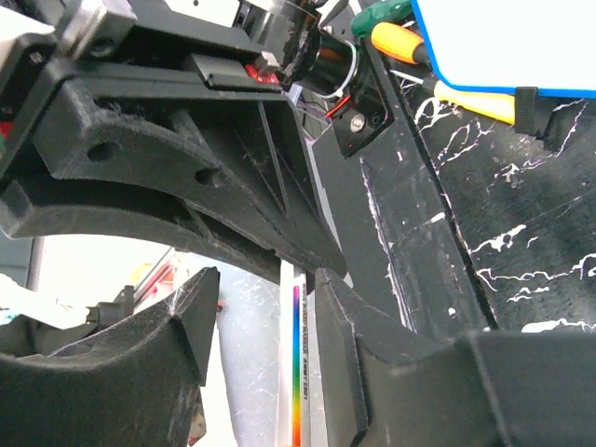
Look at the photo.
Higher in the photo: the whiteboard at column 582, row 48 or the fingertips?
The whiteboard at column 582, row 48.
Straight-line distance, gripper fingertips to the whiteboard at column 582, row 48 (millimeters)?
217 mm.
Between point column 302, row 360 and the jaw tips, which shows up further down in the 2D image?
Point column 302, row 360.
